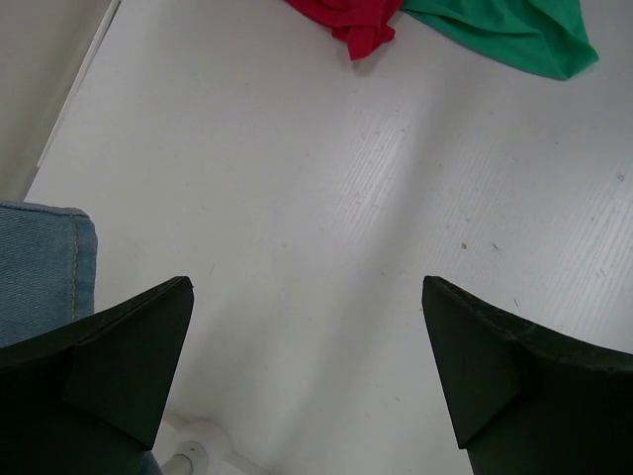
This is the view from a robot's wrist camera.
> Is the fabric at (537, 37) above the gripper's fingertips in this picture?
yes
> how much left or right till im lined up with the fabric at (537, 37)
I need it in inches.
right by 8.2
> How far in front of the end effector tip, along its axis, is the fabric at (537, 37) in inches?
11.3
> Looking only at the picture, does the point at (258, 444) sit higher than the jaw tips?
no
